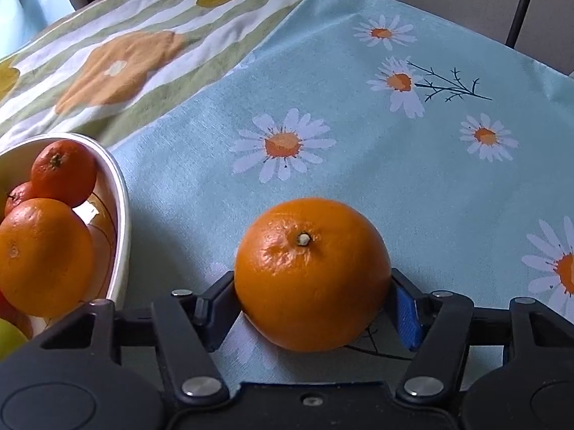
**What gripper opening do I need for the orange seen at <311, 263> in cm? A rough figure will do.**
5 cm

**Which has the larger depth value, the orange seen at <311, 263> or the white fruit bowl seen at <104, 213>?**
the white fruit bowl

